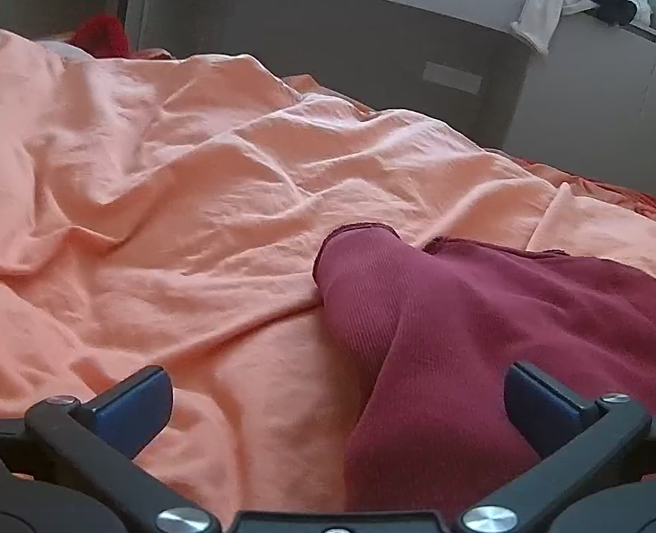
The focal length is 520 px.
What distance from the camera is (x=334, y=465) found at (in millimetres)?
185

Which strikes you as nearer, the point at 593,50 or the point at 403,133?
the point at 403,133

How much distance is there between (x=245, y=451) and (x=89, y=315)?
16.3 centimetres

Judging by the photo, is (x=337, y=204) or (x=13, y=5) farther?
(x=13, y=5)

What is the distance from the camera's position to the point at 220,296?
1.002 ft

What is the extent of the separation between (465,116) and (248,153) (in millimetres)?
1941

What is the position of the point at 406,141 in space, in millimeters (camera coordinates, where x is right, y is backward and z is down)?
(91, -595, -146)

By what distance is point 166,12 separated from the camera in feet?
5.832

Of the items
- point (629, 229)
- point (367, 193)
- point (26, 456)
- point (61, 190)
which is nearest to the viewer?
point (26, 456)

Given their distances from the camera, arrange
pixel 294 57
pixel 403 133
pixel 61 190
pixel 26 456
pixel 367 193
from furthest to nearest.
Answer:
1. pixel 294 57
2. pixel 403 133
3. pixel 367 193
4. pixel 61 190
5. pixel 26 456

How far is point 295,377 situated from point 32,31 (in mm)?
2117

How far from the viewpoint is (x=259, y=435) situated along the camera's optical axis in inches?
7.61

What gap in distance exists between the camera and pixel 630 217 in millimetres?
604

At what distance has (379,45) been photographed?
2.112 metres

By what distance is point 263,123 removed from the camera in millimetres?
536

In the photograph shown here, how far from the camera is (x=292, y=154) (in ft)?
1.708

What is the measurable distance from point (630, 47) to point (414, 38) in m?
0.933

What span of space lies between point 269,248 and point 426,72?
2.009m

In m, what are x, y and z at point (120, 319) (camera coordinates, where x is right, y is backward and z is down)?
(-0.122, -0.291, 0.032)

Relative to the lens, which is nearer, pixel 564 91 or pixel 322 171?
pixel 322 171

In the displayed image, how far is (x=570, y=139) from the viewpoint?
168.0 cm

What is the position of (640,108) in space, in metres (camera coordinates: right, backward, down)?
(1.126, -1.577, -0.556)

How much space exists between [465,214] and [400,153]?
0.424ft
